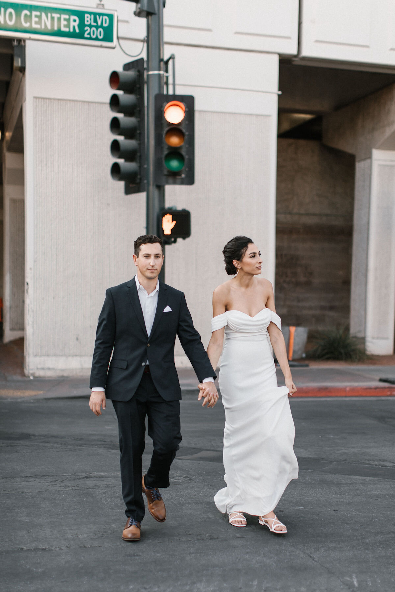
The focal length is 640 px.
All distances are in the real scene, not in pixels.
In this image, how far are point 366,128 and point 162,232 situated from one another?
822cm

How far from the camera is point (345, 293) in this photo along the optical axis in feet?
58.2

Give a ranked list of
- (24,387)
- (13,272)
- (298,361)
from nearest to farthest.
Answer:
(24,387) → (298,361) → (13,272)

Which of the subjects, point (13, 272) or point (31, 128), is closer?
point (31, 128)

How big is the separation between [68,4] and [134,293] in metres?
7.28

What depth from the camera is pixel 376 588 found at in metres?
3.36

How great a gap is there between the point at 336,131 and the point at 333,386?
322 inches

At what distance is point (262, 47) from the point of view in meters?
11.8

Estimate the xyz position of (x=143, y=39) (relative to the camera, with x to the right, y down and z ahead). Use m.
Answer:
(-0.92, -4.39, 10.94)

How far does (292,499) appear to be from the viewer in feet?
16.0

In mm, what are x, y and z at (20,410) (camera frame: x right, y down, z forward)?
(-2297, 1483, 8266)

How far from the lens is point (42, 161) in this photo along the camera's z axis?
10945mm

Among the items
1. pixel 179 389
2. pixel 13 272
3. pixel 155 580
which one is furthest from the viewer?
pixel 13 272

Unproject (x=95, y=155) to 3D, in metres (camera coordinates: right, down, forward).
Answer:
(-1.80, -2.48, 11.23)

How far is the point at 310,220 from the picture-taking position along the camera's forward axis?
1742cm

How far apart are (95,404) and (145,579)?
3.46ft

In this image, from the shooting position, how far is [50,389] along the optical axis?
9766mm

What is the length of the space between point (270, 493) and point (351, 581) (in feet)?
2.72

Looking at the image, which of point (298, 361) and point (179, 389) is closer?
point (179, 389)

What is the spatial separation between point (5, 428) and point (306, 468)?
3.45 meters

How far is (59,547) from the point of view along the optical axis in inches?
153

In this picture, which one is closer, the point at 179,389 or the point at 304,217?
the point at 179,389

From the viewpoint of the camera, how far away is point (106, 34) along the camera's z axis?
9.41 m
